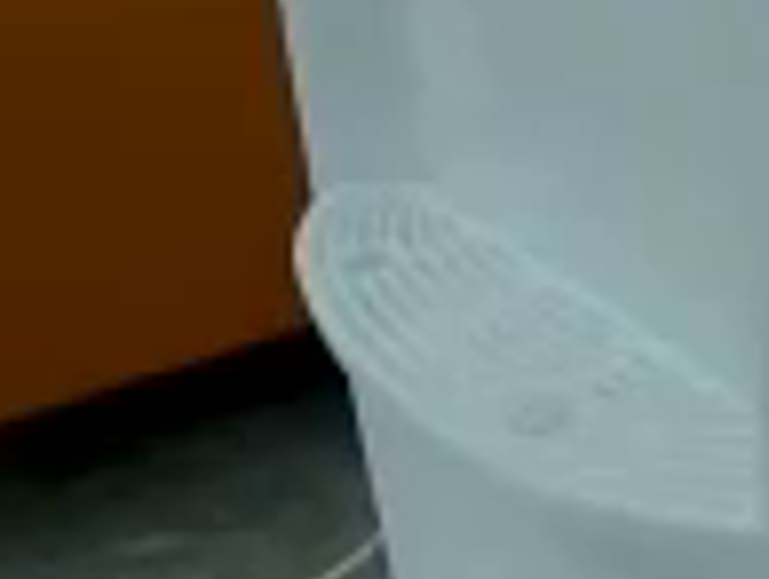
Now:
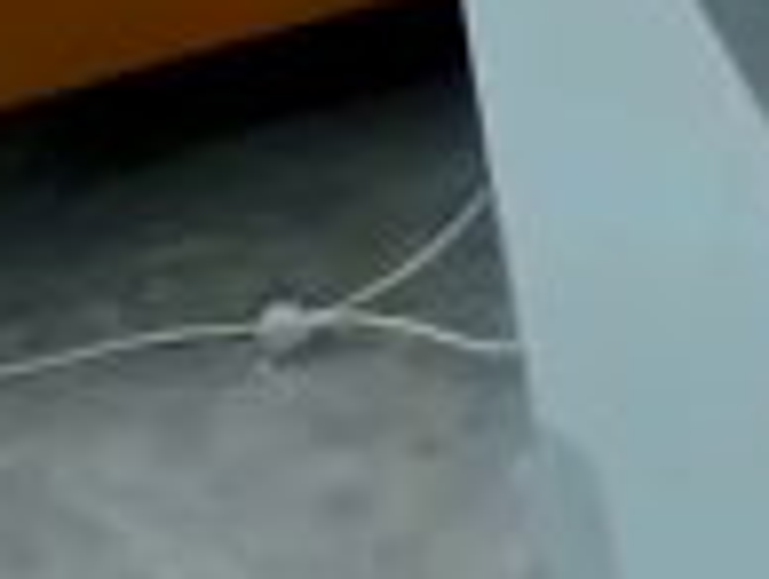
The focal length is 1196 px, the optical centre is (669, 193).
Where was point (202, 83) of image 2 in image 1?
[166, 378]
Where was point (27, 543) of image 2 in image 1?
out of view
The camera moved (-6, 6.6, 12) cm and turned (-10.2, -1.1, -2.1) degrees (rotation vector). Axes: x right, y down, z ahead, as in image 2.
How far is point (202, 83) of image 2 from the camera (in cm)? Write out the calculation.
In image 1: (166, 378)
Lens distortion: too large to triangulate
Estimated depth ≈ 109.5 cm
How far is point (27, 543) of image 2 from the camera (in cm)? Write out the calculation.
In image 1: out of view, so can't triangulate
Estimated depth ≈ 61.1 cm
